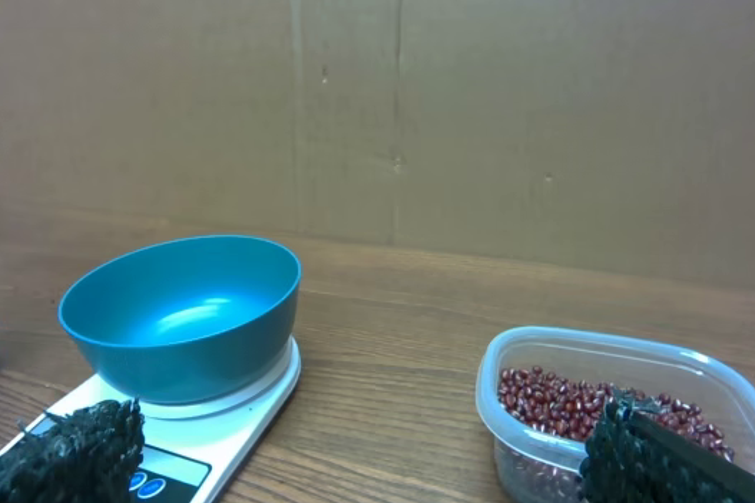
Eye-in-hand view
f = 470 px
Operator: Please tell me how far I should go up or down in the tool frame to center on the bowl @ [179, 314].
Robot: Down 14.5 cm.
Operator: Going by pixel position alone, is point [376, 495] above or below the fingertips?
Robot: Below.
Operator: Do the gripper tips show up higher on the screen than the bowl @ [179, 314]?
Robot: No.
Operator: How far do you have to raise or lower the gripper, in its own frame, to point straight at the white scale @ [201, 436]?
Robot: Down 16.9 cm.
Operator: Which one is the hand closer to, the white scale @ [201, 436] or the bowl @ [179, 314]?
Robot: The white scale.
